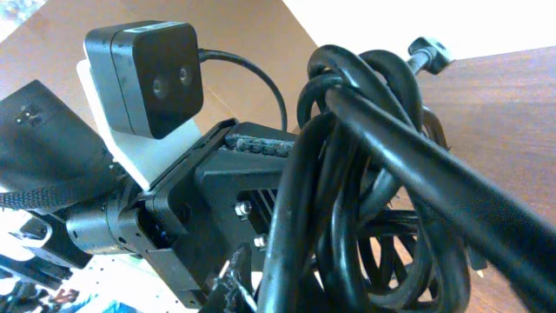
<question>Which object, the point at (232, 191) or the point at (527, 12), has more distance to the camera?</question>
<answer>The point at (527, 12)</answer>
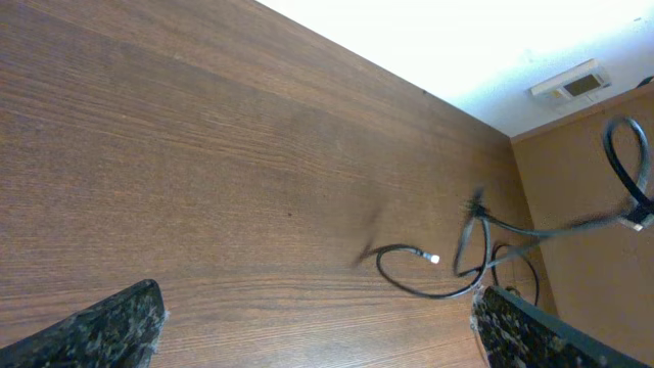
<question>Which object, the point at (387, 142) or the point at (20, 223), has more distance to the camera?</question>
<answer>The point at (387, 142)</answer>
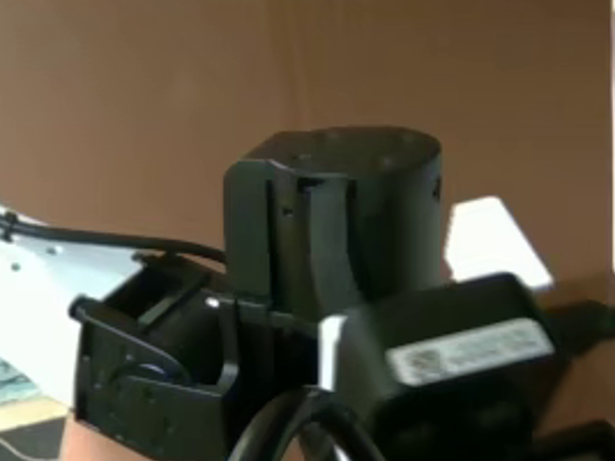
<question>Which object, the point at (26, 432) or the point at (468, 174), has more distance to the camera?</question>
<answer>The point at (26, 432)</answer>
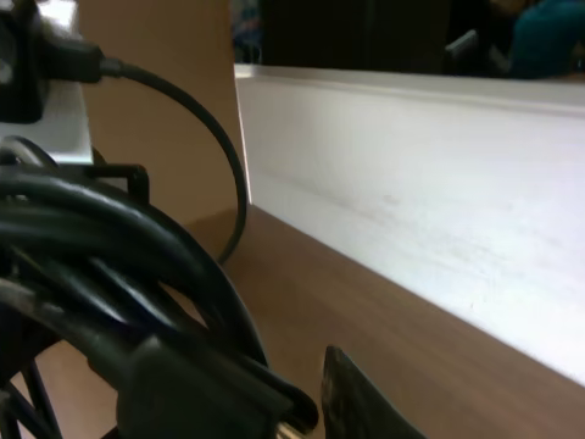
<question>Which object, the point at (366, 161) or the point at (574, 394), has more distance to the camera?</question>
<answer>The point at (366, 161)</answer>
